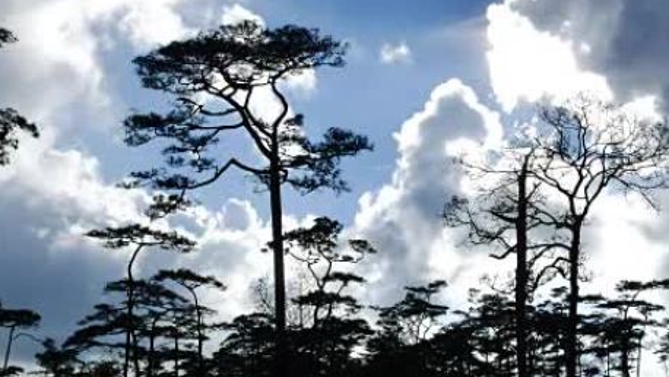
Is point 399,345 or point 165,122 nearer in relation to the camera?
point 165,122

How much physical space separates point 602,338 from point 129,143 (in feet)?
123

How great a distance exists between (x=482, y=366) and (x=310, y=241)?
2214cm

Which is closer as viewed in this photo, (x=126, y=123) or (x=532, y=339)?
(x=126, y=123)

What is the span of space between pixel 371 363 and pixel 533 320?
27.4 ft

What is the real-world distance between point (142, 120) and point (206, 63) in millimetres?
2196

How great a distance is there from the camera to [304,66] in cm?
2110

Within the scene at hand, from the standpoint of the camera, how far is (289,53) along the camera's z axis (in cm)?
2061

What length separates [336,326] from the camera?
39.0 meters

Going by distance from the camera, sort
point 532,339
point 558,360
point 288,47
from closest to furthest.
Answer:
point 288,47 → point 532,339 → point 558,360

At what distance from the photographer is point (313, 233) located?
29056 millimetres

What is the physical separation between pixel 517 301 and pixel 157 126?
34.0 feet

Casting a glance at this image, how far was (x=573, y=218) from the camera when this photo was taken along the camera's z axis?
2118 cm

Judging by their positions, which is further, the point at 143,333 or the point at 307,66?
the point at 143,333

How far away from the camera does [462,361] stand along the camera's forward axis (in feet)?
151

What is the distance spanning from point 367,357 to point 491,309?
27.0 ft

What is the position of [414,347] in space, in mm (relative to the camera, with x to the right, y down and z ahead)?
(4029, 8014, 41646)

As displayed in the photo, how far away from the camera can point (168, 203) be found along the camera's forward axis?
2205 centimetres

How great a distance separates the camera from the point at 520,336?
20376mm

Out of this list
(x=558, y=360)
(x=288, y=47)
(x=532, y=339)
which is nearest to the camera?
(x=288, y=47)

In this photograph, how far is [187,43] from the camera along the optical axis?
2022 centimetres

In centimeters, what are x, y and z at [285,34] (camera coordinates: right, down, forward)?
(-120, -378, 2022)

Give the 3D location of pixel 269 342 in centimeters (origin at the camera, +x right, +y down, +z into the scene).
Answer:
(-353, 839, 4504)
